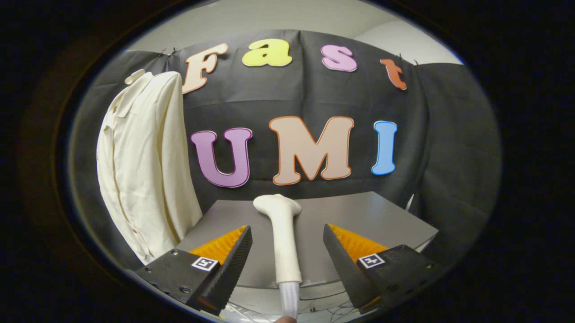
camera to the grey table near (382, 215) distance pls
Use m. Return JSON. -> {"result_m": 0.330}
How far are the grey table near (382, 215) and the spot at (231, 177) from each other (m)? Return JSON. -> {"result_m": 0.572}
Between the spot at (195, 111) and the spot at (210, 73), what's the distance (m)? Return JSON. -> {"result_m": 0.229}
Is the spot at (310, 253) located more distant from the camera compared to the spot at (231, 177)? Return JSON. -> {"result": false}
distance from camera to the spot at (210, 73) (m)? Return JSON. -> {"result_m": 0.448}
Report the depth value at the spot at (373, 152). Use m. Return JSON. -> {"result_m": 0.565}
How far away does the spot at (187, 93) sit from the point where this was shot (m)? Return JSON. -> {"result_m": 0.458}
